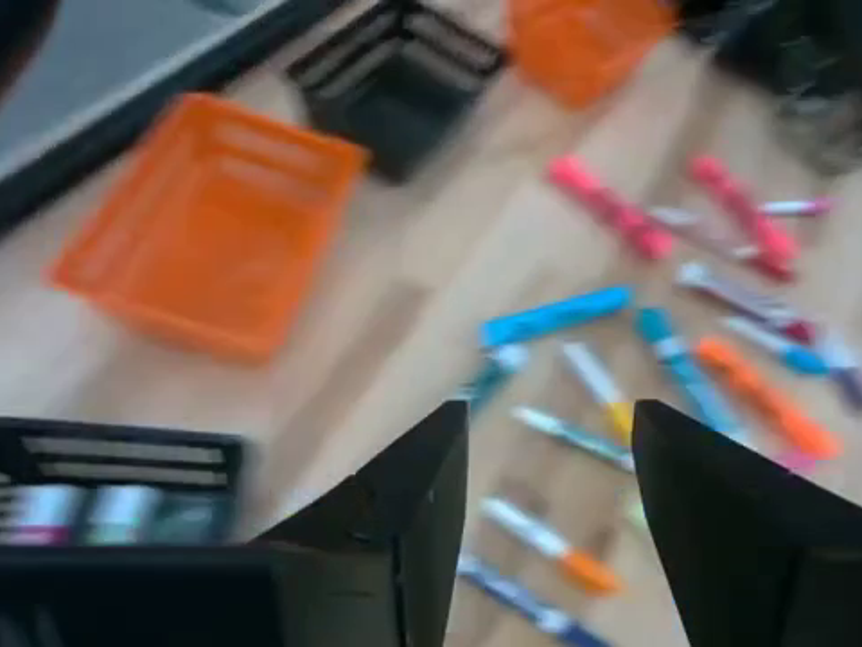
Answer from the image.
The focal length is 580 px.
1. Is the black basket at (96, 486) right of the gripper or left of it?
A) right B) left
B)
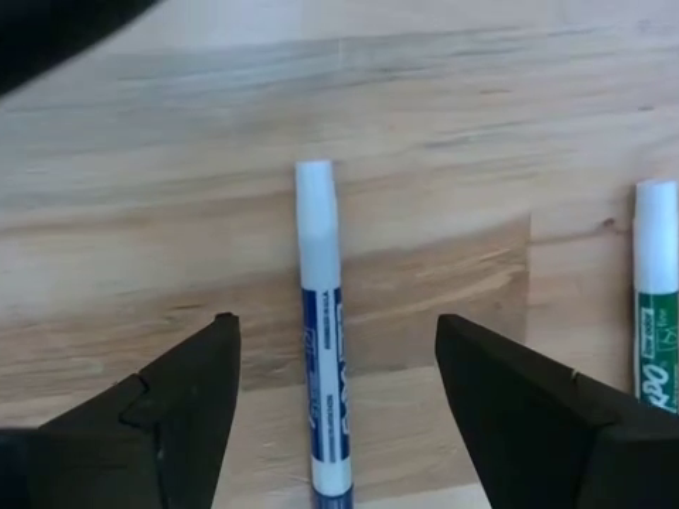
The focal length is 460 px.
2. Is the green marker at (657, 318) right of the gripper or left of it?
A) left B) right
B)
